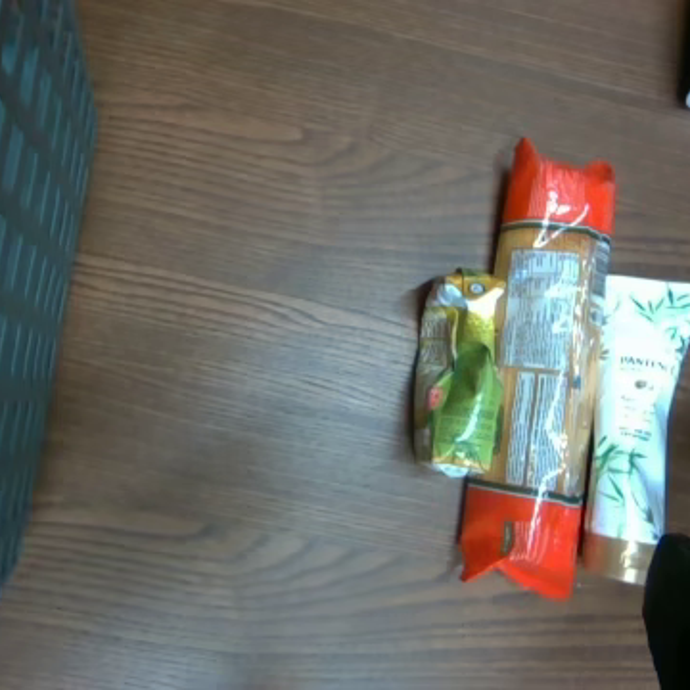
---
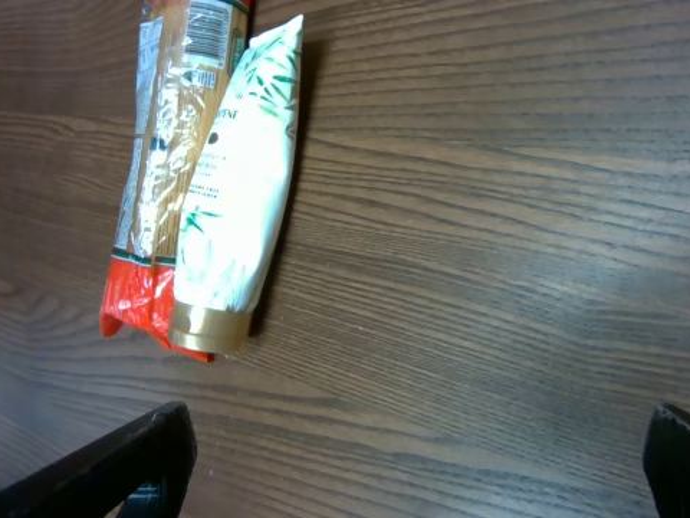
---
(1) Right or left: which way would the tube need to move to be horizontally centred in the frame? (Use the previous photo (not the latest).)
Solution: Left.
